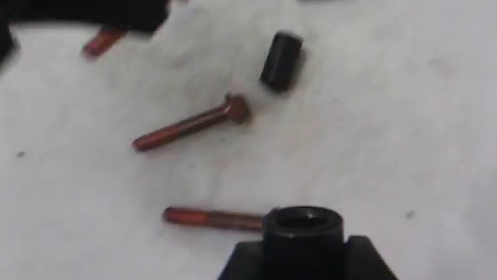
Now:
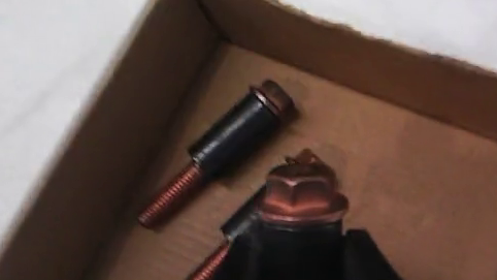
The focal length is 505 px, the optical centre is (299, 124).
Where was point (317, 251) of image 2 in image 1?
moved
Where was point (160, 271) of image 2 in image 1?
out of view
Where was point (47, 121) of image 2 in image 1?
out of view
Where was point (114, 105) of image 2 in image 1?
out of view
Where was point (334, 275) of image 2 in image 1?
on the gripper
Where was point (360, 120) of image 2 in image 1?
out of view
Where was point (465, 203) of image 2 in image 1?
out of view
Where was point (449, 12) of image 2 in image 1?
out of view
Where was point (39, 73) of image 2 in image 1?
out of view
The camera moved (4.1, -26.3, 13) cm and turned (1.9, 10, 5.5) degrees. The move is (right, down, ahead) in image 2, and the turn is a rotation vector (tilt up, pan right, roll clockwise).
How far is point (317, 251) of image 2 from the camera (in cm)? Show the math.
Match in image 1: it moved, so can't triangulate
Estimated depth ≈ 10.2 cm
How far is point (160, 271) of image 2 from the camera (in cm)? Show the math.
Match in image 1: out of view, so can't triangulate
Estimated depth ≈ 17.8 cm
